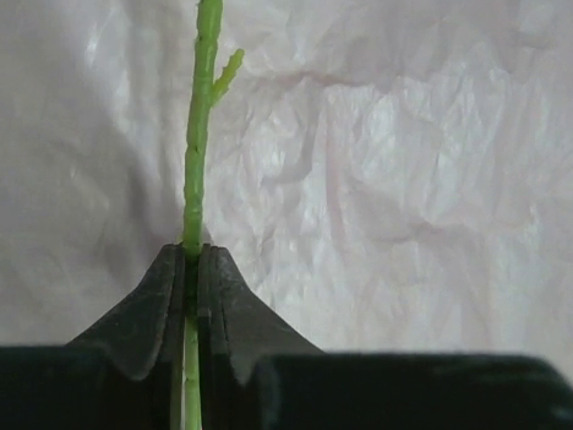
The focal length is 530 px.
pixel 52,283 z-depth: 13.5 centimetres
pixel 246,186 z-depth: 15.3 centimetres
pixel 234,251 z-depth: 15.6 centimetres
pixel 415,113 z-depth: 17.1 centimetres
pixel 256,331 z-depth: 8.4 centimetres
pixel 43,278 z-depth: 13.3 centimetres
